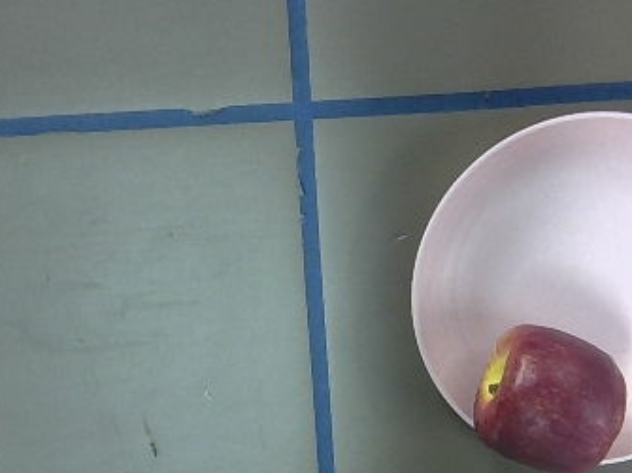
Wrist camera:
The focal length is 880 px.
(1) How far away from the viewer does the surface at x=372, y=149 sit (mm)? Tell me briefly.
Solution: The distance between the lens and the surface at x=372, y=149 is 479 mm.
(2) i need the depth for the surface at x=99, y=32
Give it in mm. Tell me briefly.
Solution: The estimated depth of the surface at x=99, y=32 from the camera is 475 mm.
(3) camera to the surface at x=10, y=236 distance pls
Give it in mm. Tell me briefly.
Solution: Measured from the camera, the surface at x=10, y=236 is 496 mm away.
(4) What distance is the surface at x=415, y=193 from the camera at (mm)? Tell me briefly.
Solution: Relative to the camera, the surface at x=415, y=193 sits at a depth of 482 mm.
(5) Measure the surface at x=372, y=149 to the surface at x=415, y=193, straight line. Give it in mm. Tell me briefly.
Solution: Between the surface at x=372, y=149 and the surface at x=415, y=193, the distance is 33 mm.
